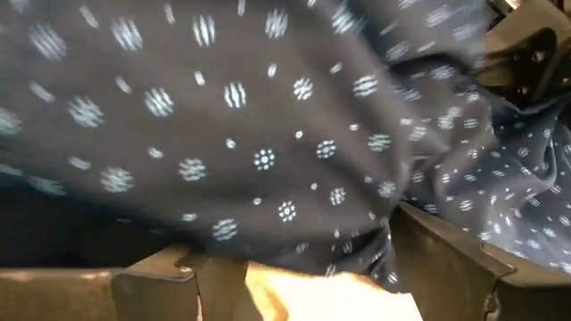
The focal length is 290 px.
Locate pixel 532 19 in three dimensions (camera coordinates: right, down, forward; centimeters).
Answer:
(13.2, -7.8, 15.5)

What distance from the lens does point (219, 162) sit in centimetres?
6.7

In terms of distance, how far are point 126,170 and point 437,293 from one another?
0.268 feet

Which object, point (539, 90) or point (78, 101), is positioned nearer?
point (78, 101)

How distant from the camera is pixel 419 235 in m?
0.082

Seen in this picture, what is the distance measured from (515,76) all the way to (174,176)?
19.8 centimetres

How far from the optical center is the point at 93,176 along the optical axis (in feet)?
0.199

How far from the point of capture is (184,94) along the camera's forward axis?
62mm

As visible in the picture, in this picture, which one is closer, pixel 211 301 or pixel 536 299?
pixel 536 299

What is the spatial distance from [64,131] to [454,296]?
0.093 meters

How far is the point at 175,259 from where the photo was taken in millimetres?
62

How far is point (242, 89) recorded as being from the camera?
0.066m

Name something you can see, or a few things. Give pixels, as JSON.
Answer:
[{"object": "dotted shirt", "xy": [357, 245]}]

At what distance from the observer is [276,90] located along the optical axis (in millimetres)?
69

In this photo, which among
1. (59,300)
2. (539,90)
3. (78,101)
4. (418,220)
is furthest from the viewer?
(539,90)

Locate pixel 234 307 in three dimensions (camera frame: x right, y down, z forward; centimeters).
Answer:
(-1.6, 4.2, 8.3)

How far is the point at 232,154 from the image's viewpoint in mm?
67
